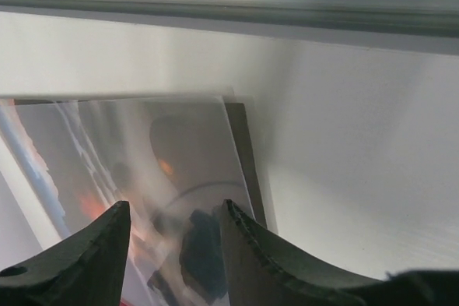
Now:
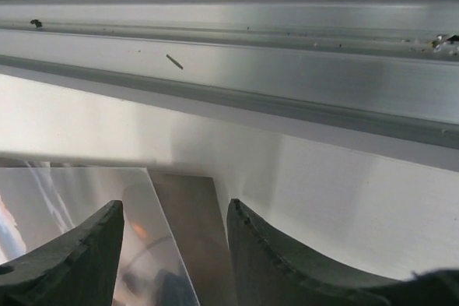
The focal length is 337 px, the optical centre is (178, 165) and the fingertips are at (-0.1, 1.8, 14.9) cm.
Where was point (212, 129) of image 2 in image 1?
[233, 46]
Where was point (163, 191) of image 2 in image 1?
[192, 122]
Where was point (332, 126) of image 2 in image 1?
[362, 32]
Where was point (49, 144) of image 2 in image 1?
[75, 82]
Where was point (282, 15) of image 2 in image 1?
out of view
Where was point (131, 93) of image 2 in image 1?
[148, 18]
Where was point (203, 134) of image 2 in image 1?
[224, 53]
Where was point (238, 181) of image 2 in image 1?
[265, 104]
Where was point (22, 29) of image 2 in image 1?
out of view
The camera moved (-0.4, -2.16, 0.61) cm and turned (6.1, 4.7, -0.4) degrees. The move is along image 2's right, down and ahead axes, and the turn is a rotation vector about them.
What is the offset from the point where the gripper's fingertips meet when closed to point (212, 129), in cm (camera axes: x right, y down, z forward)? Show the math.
Match in image 1: (233, 46)
Lens distortion: small
Without the rotation = (233, 46) rotated by (-6.1, -4.7, 0.4) degrees = (204, 86)
Disparity in y = 86 - 129 = -43 px
Pixels from centre = 86 - 165 = -79 px
Depth = (focal length × move down - pixels from centre × move ahead) / disparity = (337 × (-2.16) - (-79) × 0.61) / (-43) = (-727.92 - (-48.19)) / (-43) = -679.73 / (-43) = 15.8 cm
Right of the camera = (x - centre x) × depth / focal length = (212 - 178) × 15.8 / 337 = 1.6 cm
Down from the camera = (y - centre y) × depth / focal length = (129 - 165) × 15.8 / 337 = -1.7 cm
Offset = (right, down, depth) - fingertips = (1.6, -1.7, 15.8) - (-0.1, 1.8, 14.9) = (1.7, -3.5, 0.9) cm
Between the fingers? no
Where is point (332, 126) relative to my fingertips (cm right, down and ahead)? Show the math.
Match in image 1: (362, 32)
Lens distortion: small
Without the rotation = (362, 32) rotated by (-6.1, -4.7, 0.4) degrees = (323, 77)
Disparity in y = 77 - 126 = -49 px
Pixels from centre = 77 - 165 = -88 px
Depth = (focal length × move down - pixels from centre × move ahead) / disparity = (337 × (-2.16) - (-88) × 0.61) / (-49) = (-727.92 - (-53.68)) / (-49) = -674.24 / (-49) = 13.8 cm
Right of the camera = (x - centre x) × depth / focal length = (332 - 178) × 13.8 / 337 = 6.3 cm
Down from the camera = (y - centre y) × depth / focal length = (126 - 165) × 13.8 / 337 = -1.6 cm
Offset = (right, down, depth) - fingertips = (6.3, -1.6, 13.8) - (-0.1, 1.8, 14.9) = (6.4, -3.4, -1.1) cm
Between the fingers? no
